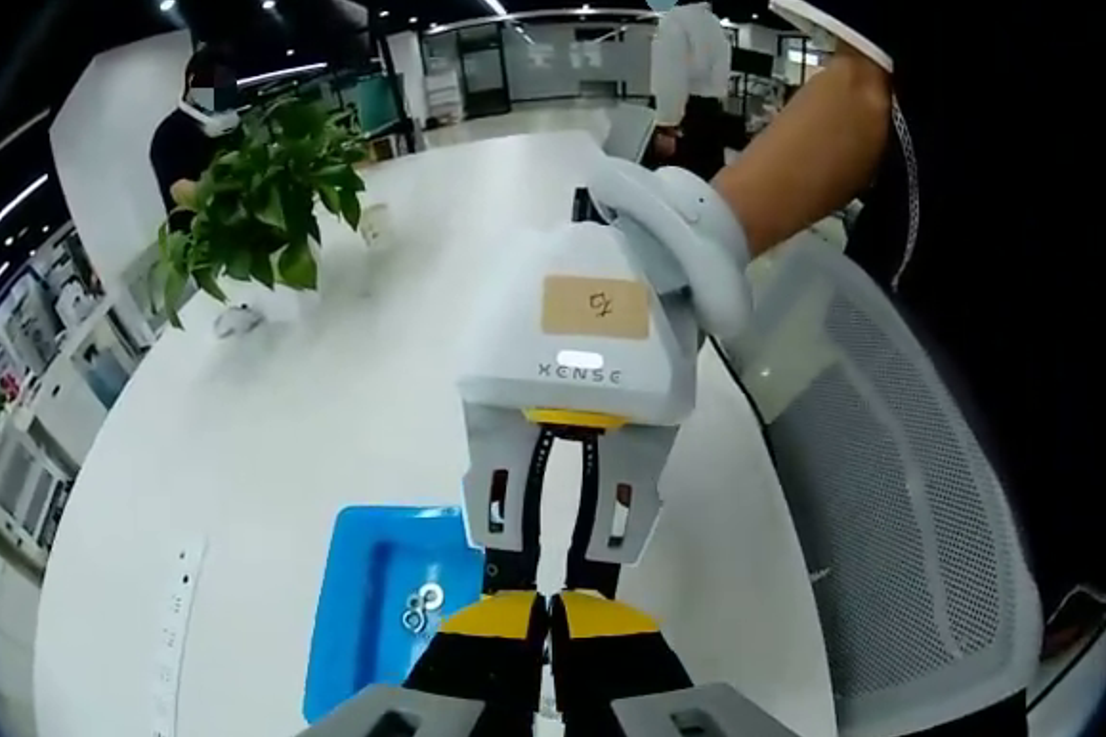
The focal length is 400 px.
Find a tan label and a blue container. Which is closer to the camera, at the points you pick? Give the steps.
Tan label: pixel (606, 308), depth ≈ 9.2 cm
Blue container: pixel (373, 627), depth ≈ 25.4 cm
Compare the depths: 9.2 < 25.4
Closer to the camera: tan label
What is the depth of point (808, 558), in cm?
28.5
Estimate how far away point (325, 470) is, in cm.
35.9
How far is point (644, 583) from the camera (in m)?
0.268
